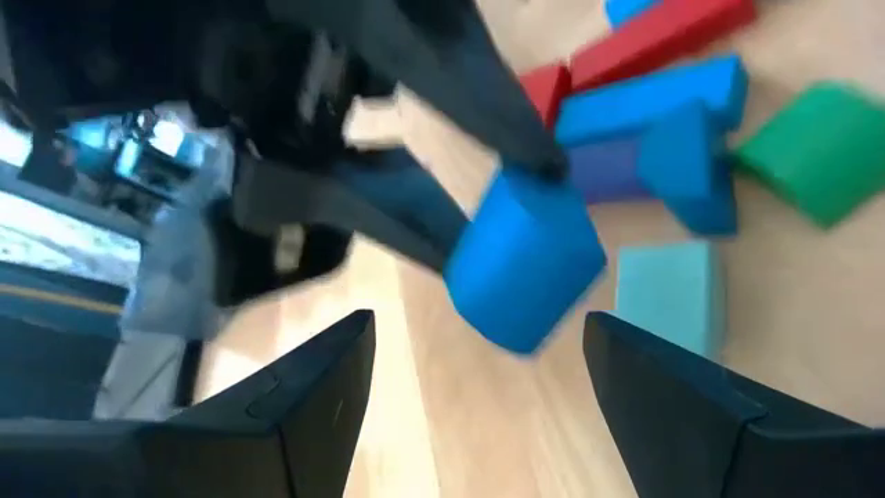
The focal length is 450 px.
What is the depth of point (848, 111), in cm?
12.6
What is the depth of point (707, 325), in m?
0.134
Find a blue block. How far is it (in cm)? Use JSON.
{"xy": [527, 262], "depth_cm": 9.7}
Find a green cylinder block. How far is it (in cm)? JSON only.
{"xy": [812, 154], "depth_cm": 12.9}
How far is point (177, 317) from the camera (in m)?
0.449
